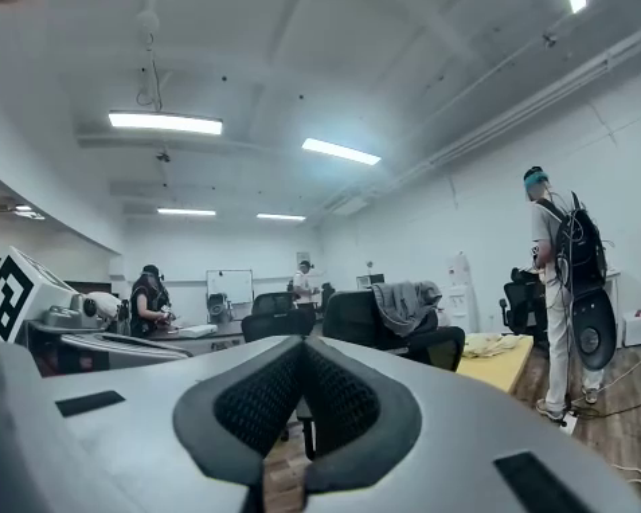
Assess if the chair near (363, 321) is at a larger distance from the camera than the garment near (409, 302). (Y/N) Y
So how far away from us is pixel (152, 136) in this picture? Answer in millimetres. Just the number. 2316
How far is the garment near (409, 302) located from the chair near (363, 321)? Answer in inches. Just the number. 6.0
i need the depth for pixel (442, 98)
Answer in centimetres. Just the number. 247.9
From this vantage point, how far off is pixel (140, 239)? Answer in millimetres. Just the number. 4223
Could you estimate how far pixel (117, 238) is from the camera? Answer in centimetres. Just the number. 368.0
